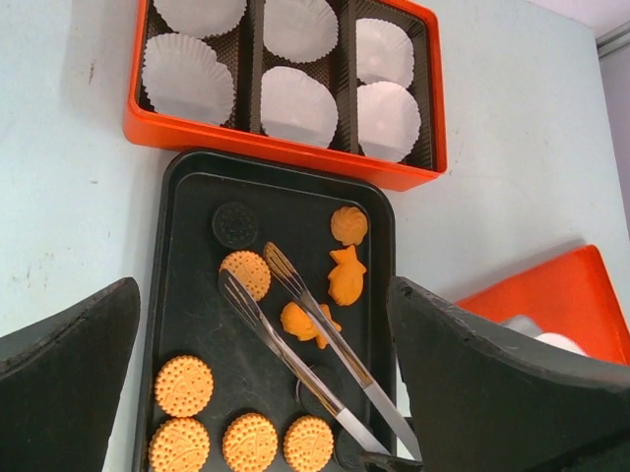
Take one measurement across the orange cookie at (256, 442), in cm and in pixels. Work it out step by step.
Actual size ≈ 4.8 cm
Edge pixels: (222, 442), (277, 442)
Size in the image = 277 − 222 = 55 px
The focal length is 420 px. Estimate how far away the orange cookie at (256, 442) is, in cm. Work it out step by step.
Distance from the camera = focal length × actual size ÷ size in the image = 420 × 4.8 ÷ 55 = 36.7 cm
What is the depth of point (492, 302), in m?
0.505
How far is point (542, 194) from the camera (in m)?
0.584
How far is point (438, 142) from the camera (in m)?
0.449
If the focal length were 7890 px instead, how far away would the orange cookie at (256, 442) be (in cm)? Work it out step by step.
Distance from the camera = focal length × actual size ÷ size in the image = 7890 × 4.8 ÷ 55 = 688.6 cm
